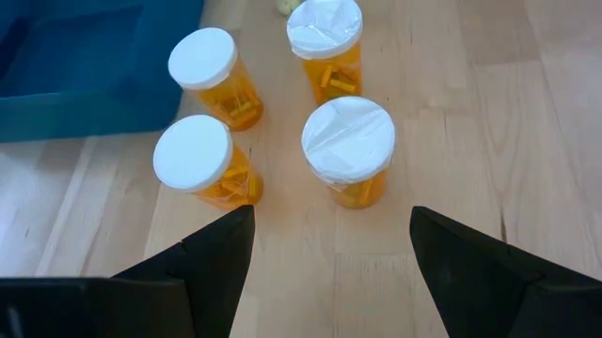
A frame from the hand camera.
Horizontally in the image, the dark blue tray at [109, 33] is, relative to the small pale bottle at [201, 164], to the left.
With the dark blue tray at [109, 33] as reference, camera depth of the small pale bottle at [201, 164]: closer.
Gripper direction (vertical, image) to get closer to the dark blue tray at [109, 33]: up.
